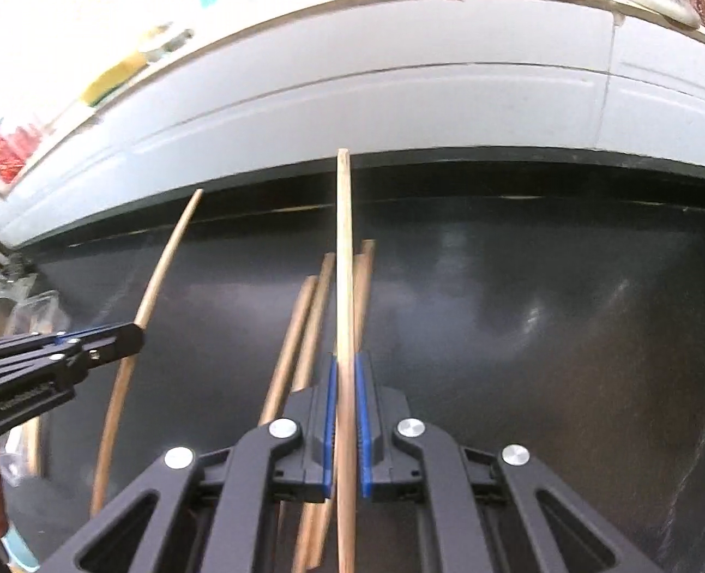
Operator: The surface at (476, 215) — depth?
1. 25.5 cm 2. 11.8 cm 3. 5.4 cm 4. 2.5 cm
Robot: 1
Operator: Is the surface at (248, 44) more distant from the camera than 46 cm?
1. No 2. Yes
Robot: 1
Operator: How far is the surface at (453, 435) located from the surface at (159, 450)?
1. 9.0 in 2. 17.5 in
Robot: 1
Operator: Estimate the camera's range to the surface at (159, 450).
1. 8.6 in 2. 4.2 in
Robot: 1
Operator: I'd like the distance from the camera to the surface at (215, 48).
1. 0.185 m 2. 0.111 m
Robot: 1
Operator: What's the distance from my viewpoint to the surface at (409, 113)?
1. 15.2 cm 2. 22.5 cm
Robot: 2
